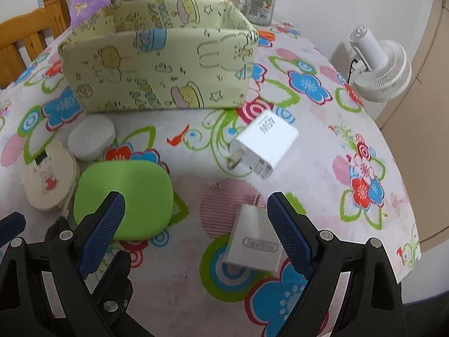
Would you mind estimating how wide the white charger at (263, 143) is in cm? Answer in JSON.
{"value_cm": 4.3}
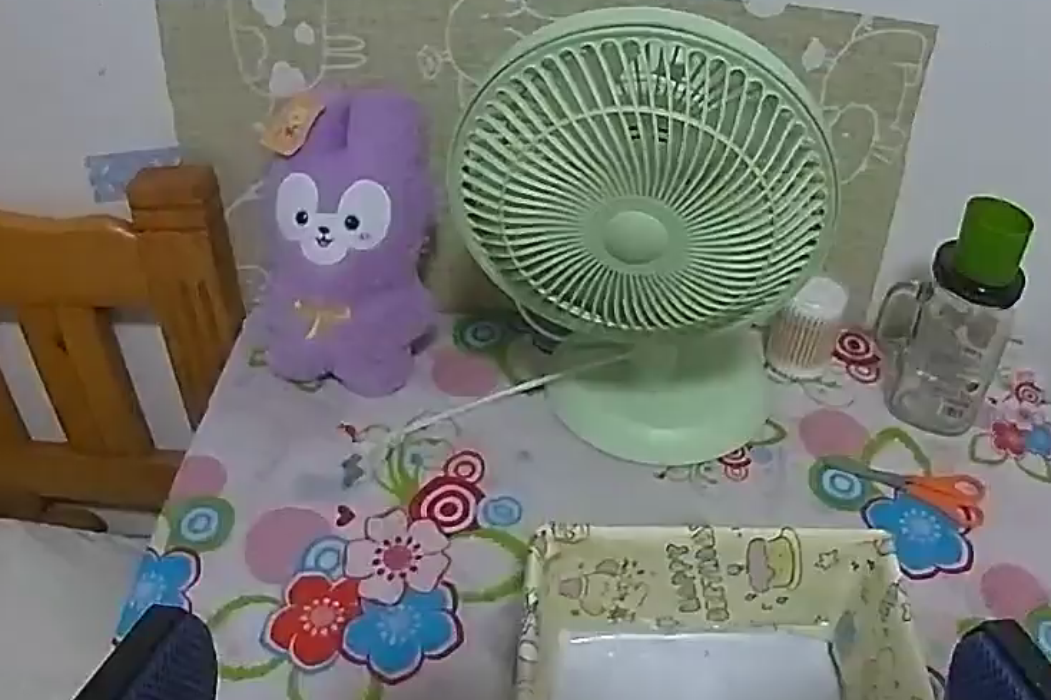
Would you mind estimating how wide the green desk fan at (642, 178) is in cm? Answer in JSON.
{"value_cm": 21.3}
